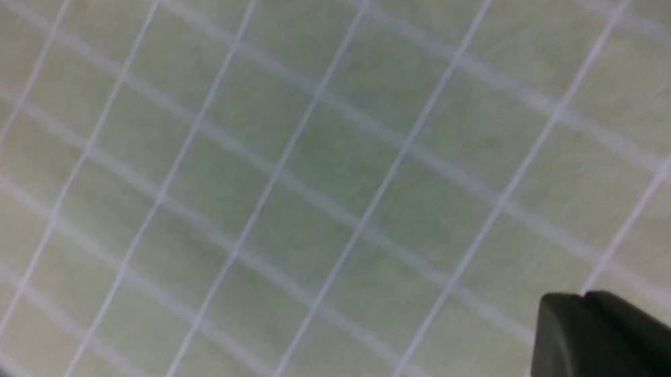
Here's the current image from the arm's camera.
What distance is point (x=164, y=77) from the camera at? roughly 12.0 inches
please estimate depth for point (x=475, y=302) roughly 10.4 inches
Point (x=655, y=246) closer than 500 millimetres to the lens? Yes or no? yes
